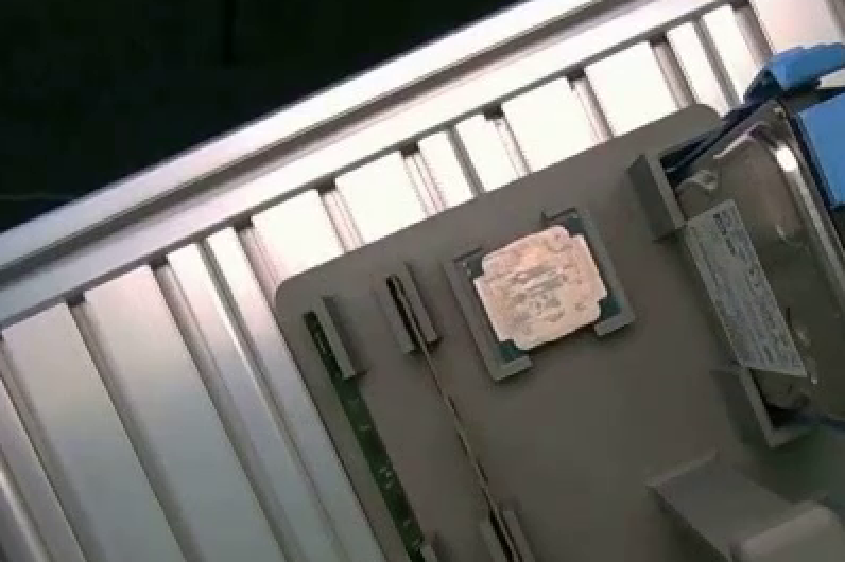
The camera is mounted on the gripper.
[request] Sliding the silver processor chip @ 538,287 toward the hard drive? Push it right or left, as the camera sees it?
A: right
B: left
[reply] A: right
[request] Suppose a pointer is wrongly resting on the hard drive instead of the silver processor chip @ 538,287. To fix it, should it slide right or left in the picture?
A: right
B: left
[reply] B: left
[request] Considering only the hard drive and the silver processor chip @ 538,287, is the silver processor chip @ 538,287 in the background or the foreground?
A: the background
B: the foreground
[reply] A: the background
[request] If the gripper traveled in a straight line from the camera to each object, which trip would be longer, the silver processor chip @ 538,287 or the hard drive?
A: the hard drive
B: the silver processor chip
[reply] B: the silver processor chip
